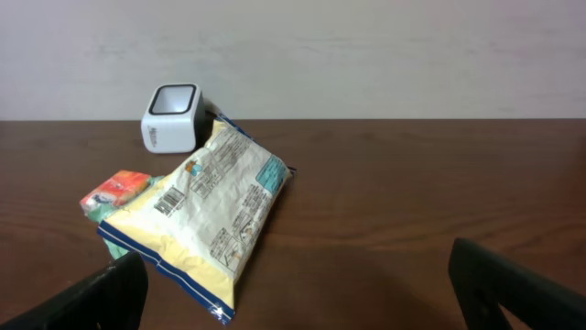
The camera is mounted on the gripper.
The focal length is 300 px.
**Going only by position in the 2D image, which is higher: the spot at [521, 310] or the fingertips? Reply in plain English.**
The fingertips are higher in the 2D image.

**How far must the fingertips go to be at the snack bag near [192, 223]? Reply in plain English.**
About 18.5 cm straight-line.

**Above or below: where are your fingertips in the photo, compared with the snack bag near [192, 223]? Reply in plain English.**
The fingertips appear below the snack bag near [192, 223] in the photo.

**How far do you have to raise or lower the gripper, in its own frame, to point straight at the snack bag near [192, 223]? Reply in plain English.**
You'd move 8.3 cm down.

